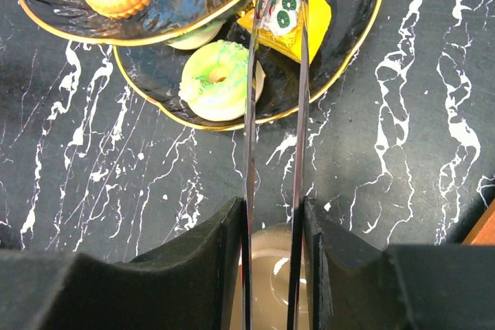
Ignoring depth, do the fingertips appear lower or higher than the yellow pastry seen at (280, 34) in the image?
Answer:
Lower.
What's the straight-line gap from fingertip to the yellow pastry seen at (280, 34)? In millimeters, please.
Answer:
Approximately 113 millimeters.
